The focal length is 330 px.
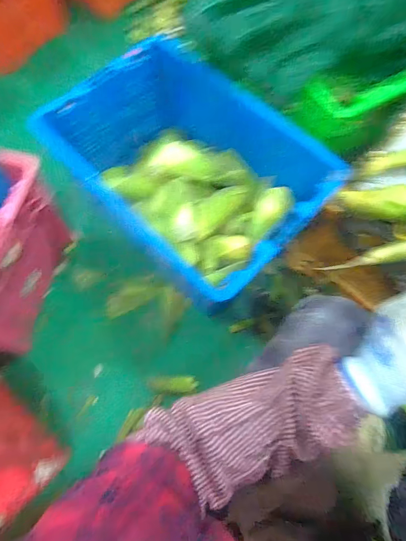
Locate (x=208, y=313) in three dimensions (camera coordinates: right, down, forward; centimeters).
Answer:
(1.4, 11.9, 90.2)

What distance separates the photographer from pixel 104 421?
789 mm

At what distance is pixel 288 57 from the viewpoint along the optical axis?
30.90 inches

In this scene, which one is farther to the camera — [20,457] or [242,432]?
[20,457]

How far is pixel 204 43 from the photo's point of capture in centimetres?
81.2

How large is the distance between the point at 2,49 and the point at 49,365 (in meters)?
1.096

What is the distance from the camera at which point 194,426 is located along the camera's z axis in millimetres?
333

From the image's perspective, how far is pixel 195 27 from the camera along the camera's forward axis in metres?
0.793

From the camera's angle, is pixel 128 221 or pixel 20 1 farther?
pixel 20 1

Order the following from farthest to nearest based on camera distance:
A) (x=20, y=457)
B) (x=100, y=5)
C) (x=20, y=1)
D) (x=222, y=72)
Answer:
(x=100, y=5) > (x=20, y=1) > (x=222, y=72) > (x=20, y=457)

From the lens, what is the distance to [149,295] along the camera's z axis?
88.8cm

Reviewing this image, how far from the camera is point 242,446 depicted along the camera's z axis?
330 mm

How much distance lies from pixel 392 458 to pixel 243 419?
1.214 ft

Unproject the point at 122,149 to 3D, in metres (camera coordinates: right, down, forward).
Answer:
(-0.229, -0.345, 0.925)

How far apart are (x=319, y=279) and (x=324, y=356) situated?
533 mm

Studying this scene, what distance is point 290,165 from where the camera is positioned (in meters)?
0.886

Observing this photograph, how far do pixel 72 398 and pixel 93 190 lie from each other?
0.541 meters

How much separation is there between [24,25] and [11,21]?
0.040 meters

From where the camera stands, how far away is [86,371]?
2.710ft

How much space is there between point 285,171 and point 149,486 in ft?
2.708

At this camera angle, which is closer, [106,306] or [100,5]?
[106,306]

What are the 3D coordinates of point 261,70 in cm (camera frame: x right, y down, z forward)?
(14.7, -50.5, 82.2)

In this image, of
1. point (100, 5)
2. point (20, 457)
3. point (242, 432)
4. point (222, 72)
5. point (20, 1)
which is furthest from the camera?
point (100, 5)
